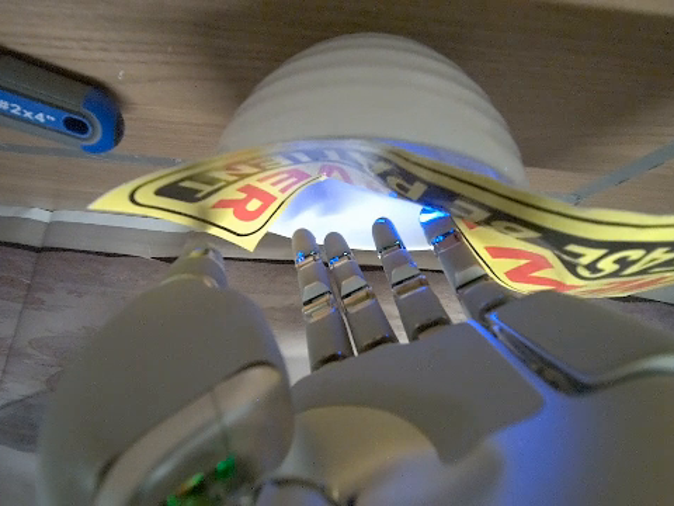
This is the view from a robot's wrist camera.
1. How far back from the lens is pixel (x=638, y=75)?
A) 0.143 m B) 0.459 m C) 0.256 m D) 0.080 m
A
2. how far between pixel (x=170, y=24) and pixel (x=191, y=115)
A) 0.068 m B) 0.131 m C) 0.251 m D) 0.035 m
A
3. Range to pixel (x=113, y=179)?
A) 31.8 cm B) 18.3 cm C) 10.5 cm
A
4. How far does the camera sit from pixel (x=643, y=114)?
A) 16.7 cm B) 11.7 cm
A
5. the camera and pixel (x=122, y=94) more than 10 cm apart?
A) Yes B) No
A
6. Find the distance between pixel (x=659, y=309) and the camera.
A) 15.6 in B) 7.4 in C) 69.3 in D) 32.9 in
A
